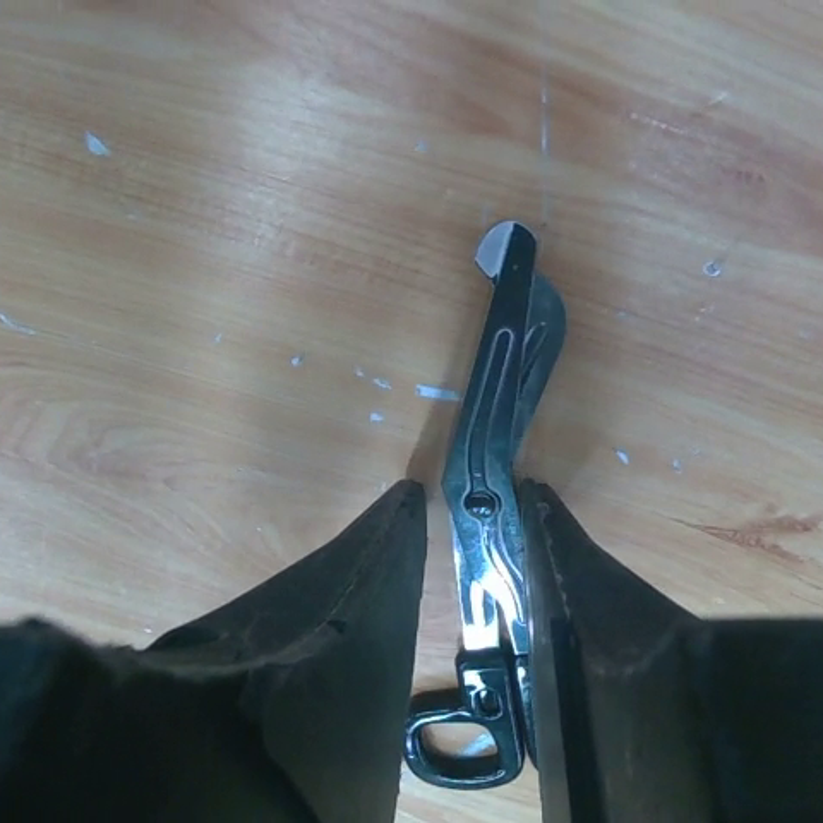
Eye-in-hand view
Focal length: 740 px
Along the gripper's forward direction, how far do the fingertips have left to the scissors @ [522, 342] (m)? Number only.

0.011

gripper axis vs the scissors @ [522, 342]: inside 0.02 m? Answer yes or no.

no

